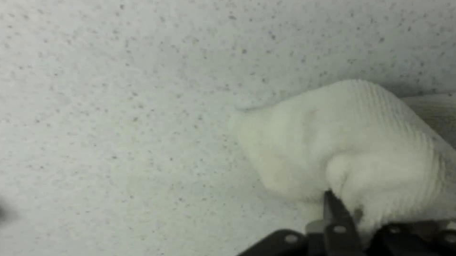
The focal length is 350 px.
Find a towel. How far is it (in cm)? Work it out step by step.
Position in the image: (341, 139)
Edge pixels: (344, 203), (397, 98)
Size in pixels = √((397 − 344)² + (203 − 98)²) = 118 px
Real size ≈ 5.0 cm
Distance from the camera = focal length × real size / size in pixels = 350 × 5.0 / 118 = 14.8 cm
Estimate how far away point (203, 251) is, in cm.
28.3
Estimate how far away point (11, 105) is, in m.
0.210
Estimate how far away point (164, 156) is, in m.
0.226
